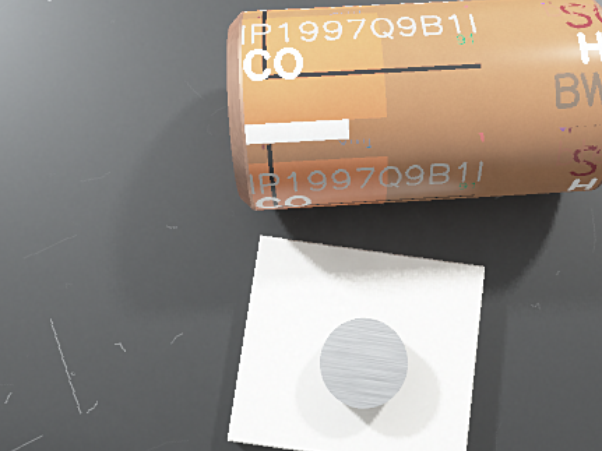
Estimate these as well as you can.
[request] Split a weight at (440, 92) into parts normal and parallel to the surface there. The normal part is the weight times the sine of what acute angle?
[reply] about 79°
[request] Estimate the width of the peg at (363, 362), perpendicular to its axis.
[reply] about 1.1 inches
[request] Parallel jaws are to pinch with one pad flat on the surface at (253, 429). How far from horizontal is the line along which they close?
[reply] about 90°
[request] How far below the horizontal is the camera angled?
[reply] about 81°
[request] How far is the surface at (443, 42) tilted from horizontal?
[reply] about 17°
